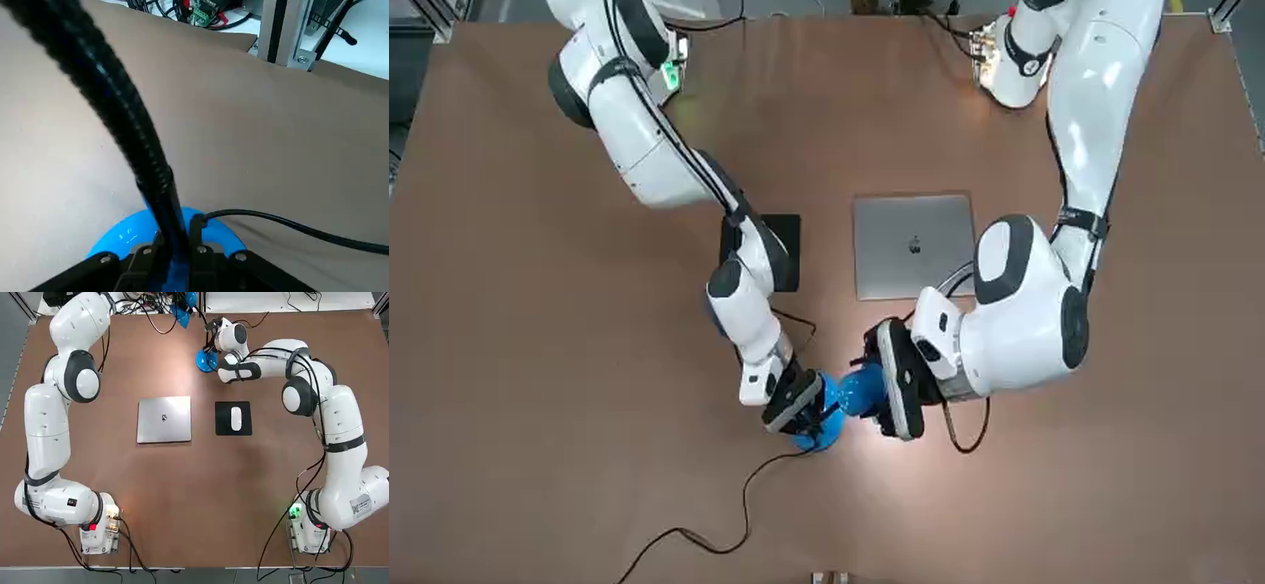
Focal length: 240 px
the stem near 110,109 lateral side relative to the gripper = Left.
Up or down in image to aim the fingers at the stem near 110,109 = Up.
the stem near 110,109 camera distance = 0.05 m.
